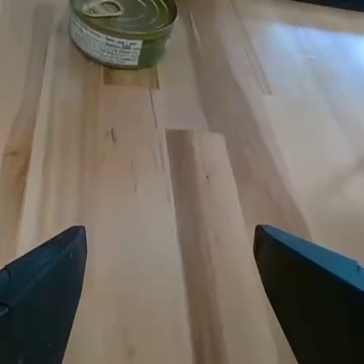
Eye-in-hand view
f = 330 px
left or right of the jaws: the tin at (121, 28)
Use a full sentence.
For alignment with the tin at (121, 28), the direction of travel is left.
wrist view, fingers at the tin at (121, 28), up or down? Use a full sentence.
To face the tin at (121, 28) head-on, the arm should shift in its camera frame up.
